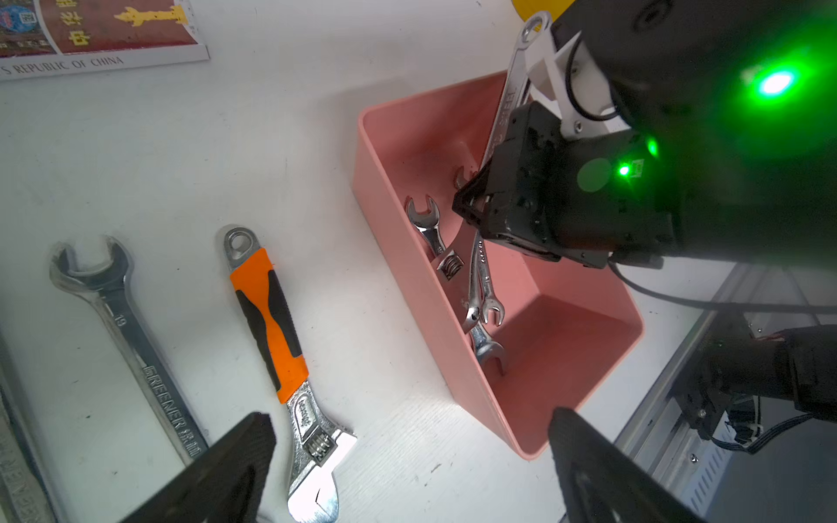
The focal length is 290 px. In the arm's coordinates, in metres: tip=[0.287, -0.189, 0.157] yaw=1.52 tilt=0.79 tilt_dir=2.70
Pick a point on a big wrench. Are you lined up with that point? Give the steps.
Big wrench: at (100, 287)
Spot straight below the gripper: (347, 373)
Error right in the image ≈ -0.156 m
Error up in the image ≈ 0.055 m
Image right, in the arm's axes = (cos(yaw), sin(yaw)) = (cos(1.52), sin(1.52)) = (0.051, 0.999)
Image up, in the arm's axes = (-sin(yaw), cos(yaw)) = (-0.999, 0.051)
Move = error right · image right + error up · image up = -0.156 · (0.051, 0.999) + 0.055 · (-0.999, 0.051) = (-0.063, -0.153) m
Goal = tip + move = (0.287, -0.189) + (-0.063, -0.153) = (0.224, -0.342) m
Distance to move = √((-0.063)² + (-0.153)²) = 0.165 m
Lined up (within 0.02 m)? 0.165 ≥ 0.02, so no
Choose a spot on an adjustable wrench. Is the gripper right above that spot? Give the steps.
Adjustable wrench: at (324, 442)
Spot straight below the gripper: (347, 373)
Error right in the image ≈ -0.016 m
Error up in the image ≈ -0.041 m
Image right, in the arm's axes = (cos(yaw), sin(yaw)) = (cos(1.52), sin(1.52)) = (0.051, 0.999)
Image up, in the arm's axes = (-sin(yaw), cos(yaw)) = (-0.999, 0.051)
Move = error right · image right + error up · image up = -0.016 · (0.051, 0.999) + (-0.041) · (-0.999, 0.051) = (0.040, -0.018) m
Goal = tip + move = (0.287, -0.189) + (0.040, -0.018) = (0.327, -0.207) m
Distance to move = √(0.040² + (-0.018)²) = 0.044 m
Lined up (within 0.02 m)? 0.044 ≥ 0.02, so no
